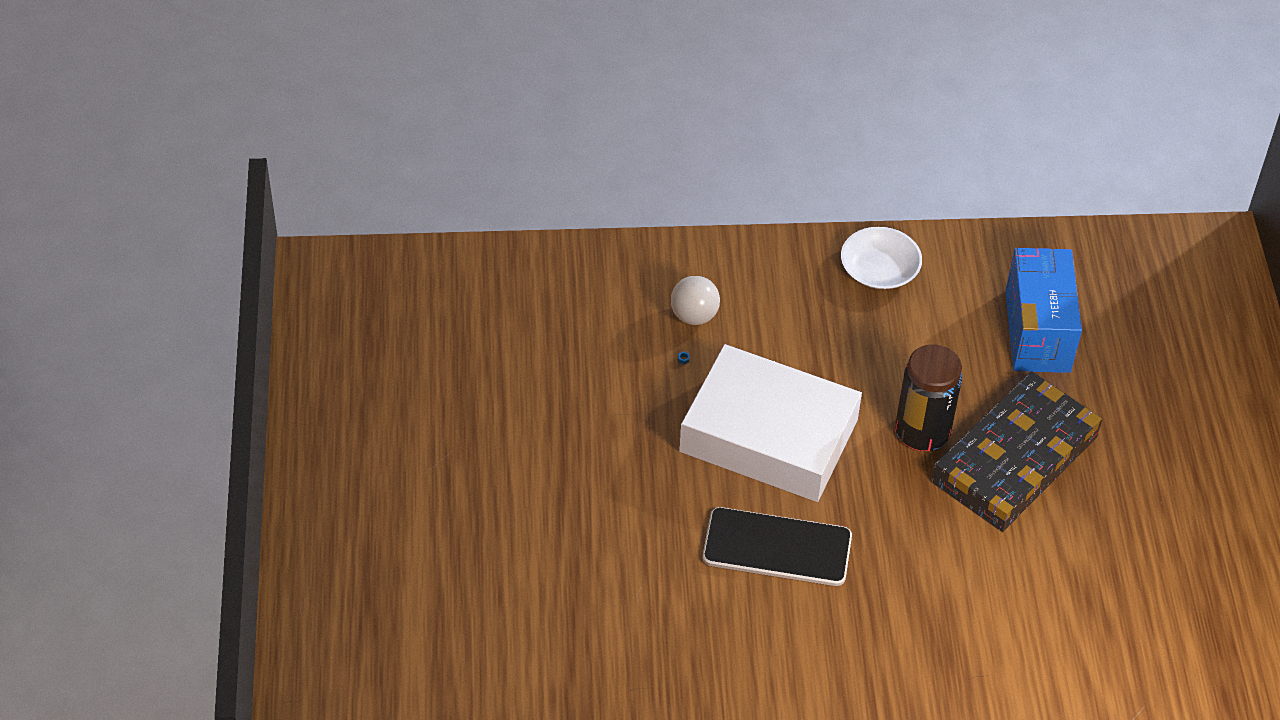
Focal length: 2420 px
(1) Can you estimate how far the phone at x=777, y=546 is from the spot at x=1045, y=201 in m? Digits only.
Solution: 1.67
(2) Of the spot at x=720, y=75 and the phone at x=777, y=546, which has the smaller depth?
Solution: phone at x=777, y=546
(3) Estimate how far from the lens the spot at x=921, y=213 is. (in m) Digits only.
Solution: 4.09
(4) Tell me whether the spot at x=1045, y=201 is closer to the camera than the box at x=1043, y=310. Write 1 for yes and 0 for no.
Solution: 0
